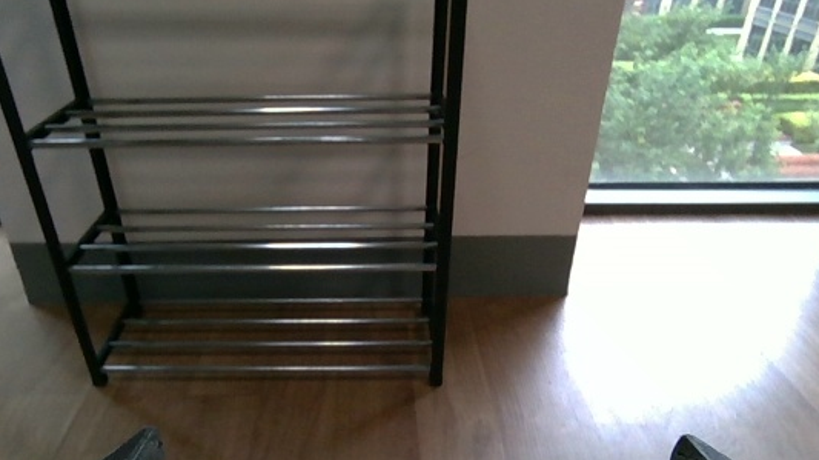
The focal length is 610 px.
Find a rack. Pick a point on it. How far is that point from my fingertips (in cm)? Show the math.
Where the fingertips would meet: pixel (415, 451), depth ≈ 10.0 cm
Rack: pixel (352, 330), depth ≈ 99.6 cm
Forward = object depth − fingertip depth = 99.6 − 10.0 = 89.6 cm
Right of the fingertips ≈ -3.2 cm
Down from the fingertips ≈ 0.4 cm
Distance = √(forward² + right² + down²) = √(89.6² + (-3.2)² + 0.4²) = 89.7 cm
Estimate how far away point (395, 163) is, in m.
0.947
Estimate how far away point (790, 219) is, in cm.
134.1
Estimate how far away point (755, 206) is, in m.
1.357
